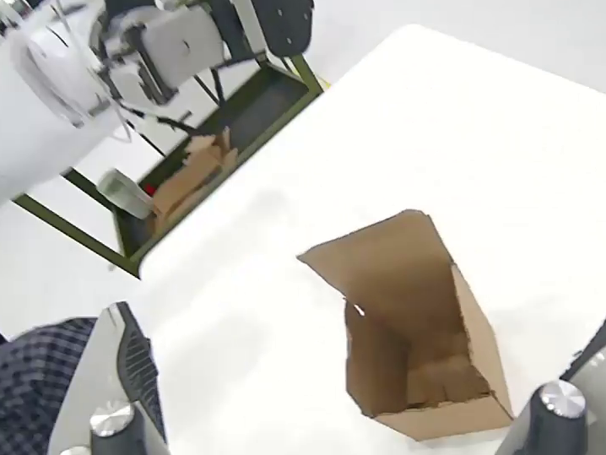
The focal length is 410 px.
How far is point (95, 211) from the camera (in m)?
2.267
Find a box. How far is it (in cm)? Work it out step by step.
Position in the image: (210, 156)
Edge pixels: (154, 211), (229, 136)
Apparent size = √((229 − 154)² + (211 − 136)²) = 106 px
Actual size ≈ 27.2 cm
Depth = focal length × actual size / apparent size = 410 × 27.2 / 106 = 105.2 cm
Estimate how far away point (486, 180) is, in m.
0.413
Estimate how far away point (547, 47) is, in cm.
123.7
